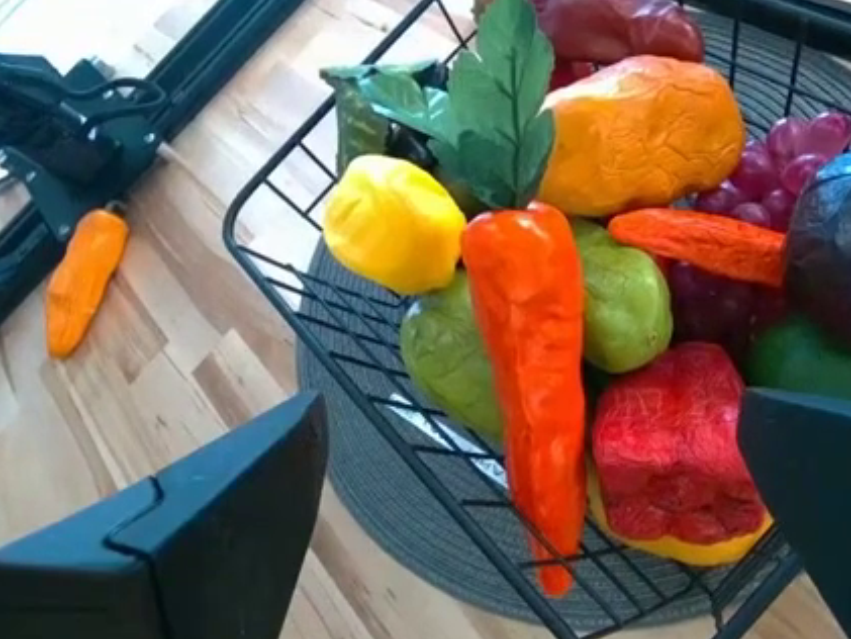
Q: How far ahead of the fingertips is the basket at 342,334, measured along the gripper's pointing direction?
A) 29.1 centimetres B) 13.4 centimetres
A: A) 29.1 centimetres
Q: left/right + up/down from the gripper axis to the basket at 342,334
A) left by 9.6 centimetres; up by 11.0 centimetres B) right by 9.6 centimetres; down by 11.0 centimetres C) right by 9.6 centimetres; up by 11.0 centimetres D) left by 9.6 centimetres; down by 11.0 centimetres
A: D) left by 9.6 centimetres; down by 11.0 centimetres
